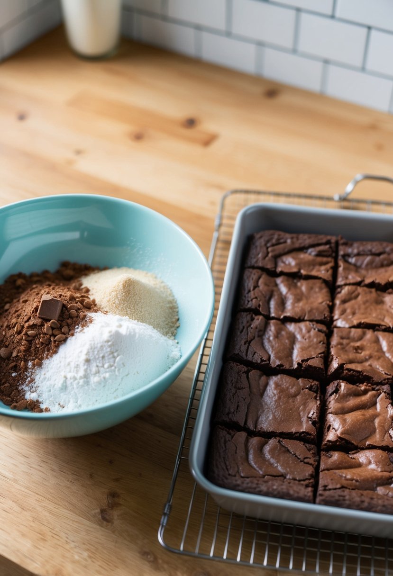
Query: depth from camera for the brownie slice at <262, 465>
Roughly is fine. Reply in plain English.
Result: Looking through the camera, the brownie slice at <262, 465> is about 65 centimetres away.
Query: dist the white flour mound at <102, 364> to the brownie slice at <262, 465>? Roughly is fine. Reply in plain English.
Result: The real-world distance between the white flour mound at <102, 364> and the brownie slice at <262, 465> is approximately 13 centimetres.
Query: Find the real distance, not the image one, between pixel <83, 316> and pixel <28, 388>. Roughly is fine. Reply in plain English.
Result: Pixel <83, 316> and pixel <28, 388> sit about 6 centimetres from each other.
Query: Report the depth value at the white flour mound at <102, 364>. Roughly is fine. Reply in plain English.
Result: The distance between the lens and the white flour mound at <102, 364> is 65 centimetres.
